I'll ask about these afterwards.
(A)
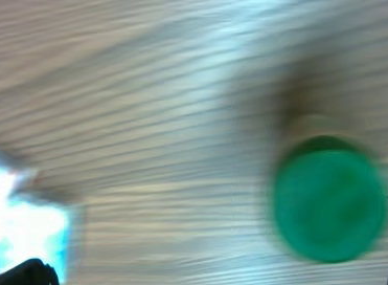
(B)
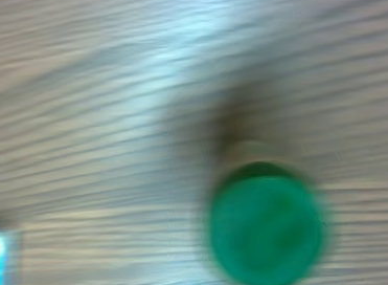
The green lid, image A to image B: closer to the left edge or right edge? left edge
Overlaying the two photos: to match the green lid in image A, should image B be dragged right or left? right
